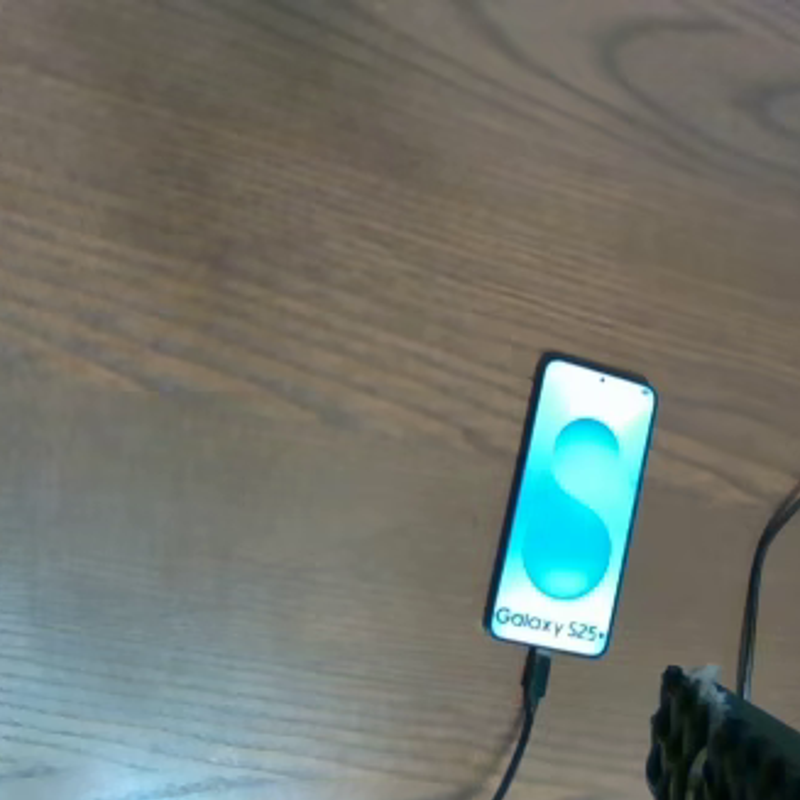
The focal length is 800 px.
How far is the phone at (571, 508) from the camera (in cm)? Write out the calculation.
Physical size ~ 15.9 cm
Endpoints: (543, 648), (601, 367)
Apparent size = sqrt((601 - 543)**2 + (648 - 367)**2) = 287 px
Depth = focal length * physical size / apparent size = 800 * 15.9 / 287 = 44.3 cm
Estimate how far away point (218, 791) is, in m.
0.393
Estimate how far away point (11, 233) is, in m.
0.372
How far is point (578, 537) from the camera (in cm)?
44.1
